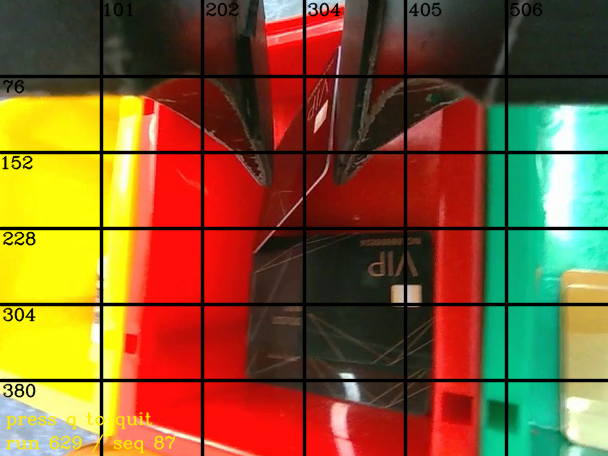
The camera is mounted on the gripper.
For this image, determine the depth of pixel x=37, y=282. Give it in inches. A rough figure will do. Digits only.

9

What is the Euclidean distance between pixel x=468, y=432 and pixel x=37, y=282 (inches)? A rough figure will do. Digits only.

9

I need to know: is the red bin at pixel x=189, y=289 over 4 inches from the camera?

yes

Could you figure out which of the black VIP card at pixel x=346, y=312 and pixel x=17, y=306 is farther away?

pixel x=17, y=306

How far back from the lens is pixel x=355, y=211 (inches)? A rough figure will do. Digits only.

8

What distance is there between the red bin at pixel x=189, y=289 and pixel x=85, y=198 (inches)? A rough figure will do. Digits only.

5

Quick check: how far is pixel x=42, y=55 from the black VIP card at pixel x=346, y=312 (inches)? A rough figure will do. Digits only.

6

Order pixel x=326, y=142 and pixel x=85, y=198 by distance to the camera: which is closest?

pixel x=326, y=142

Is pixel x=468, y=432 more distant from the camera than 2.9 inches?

yes

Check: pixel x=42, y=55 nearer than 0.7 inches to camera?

no

